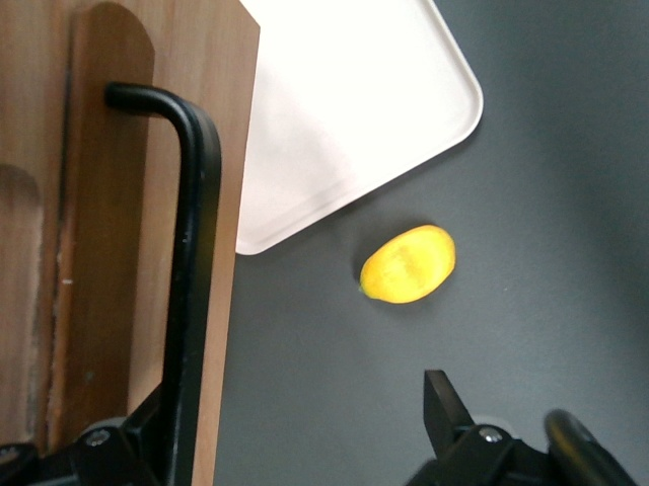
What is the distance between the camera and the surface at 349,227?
36.8 cm
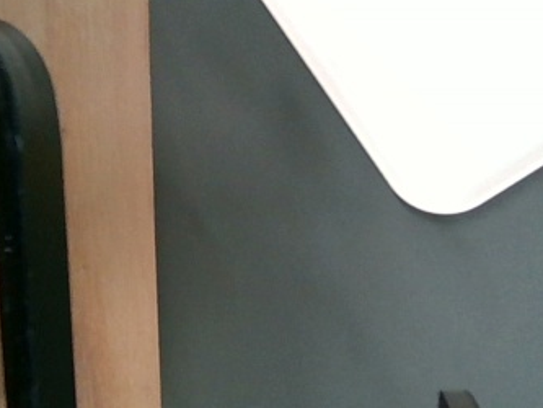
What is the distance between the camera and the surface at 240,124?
38.6 cm
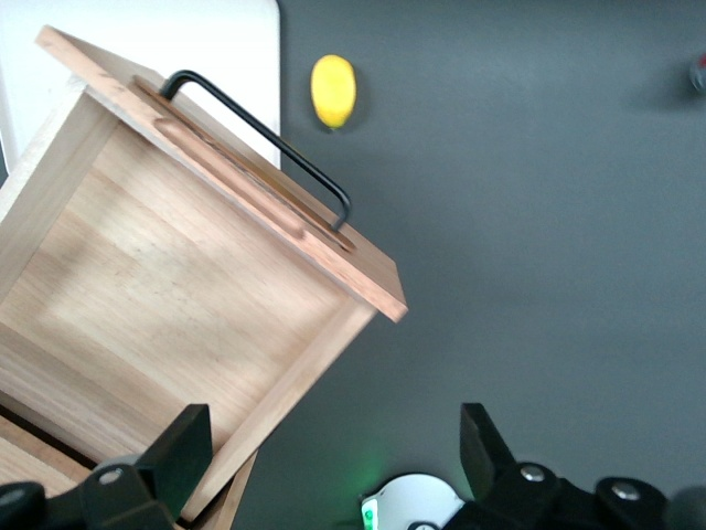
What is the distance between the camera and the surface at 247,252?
35.1 cm
